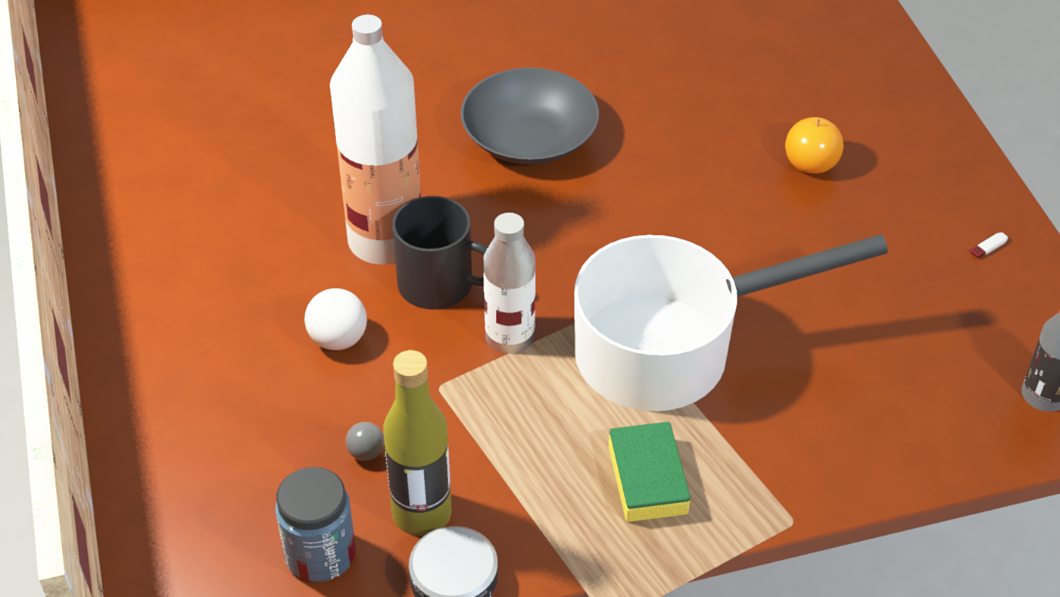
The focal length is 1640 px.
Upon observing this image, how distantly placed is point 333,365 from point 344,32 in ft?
1.882

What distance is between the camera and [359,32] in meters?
1.664

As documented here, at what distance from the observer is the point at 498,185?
6.435 feet

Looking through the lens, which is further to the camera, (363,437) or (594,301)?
(594,301)

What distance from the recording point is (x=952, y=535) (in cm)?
267.5

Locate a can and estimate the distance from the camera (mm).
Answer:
[453,564], 1560 mm

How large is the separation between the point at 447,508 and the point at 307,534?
0.519 feet

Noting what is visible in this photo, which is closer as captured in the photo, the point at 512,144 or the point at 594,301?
the point at 594,301

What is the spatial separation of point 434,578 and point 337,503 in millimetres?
118

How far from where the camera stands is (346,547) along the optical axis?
5.141 ft

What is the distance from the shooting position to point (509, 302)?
1.722m

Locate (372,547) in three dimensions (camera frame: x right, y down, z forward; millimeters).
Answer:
(-156, 246, 1615)

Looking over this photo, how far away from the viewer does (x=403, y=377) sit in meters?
1.466

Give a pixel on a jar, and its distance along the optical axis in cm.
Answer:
(315,524), 151.6 cm

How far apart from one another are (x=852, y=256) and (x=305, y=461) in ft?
2.004

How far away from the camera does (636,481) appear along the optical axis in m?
1.633

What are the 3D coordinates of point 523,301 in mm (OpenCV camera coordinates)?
(-7, 3, 1727)

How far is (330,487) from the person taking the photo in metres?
1.538

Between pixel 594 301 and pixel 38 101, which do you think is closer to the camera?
pixel 594 301
